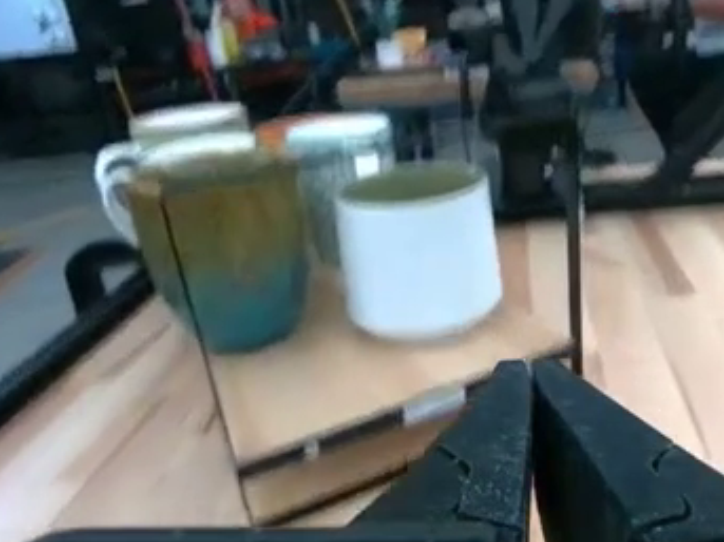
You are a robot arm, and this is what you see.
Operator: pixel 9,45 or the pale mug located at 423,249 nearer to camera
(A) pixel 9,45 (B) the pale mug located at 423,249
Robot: B
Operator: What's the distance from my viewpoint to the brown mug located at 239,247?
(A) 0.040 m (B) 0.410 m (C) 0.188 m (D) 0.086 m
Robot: B
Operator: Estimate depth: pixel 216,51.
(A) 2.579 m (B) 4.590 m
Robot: B
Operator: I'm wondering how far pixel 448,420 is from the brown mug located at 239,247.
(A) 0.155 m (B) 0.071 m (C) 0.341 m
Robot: A
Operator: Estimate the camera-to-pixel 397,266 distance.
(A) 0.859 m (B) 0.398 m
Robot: B
